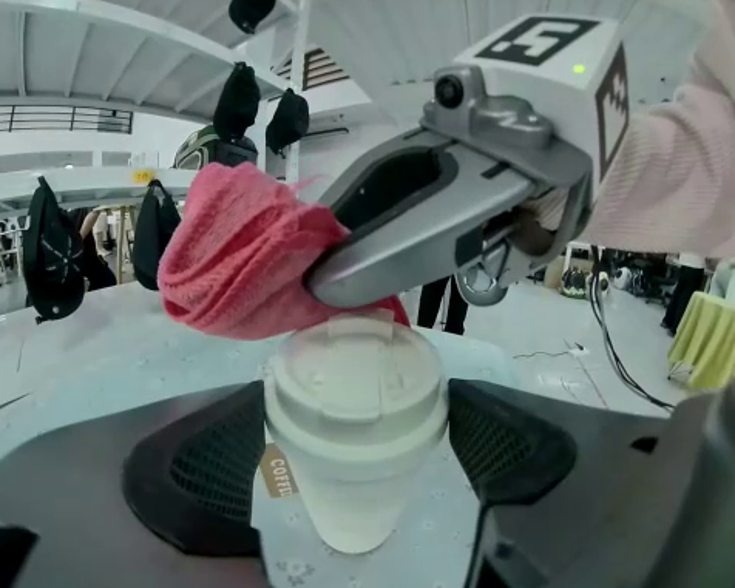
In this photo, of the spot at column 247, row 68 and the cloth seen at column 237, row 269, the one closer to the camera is the cloth seen at column 237, row 269.
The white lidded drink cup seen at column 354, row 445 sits 56 millimeters from the camera.
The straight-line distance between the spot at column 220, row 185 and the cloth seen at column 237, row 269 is 35 millimeters.
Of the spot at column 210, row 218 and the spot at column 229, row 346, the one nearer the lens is the spot at column 210, row 218.
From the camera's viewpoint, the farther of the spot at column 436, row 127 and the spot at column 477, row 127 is the spot at column 436, row 127.
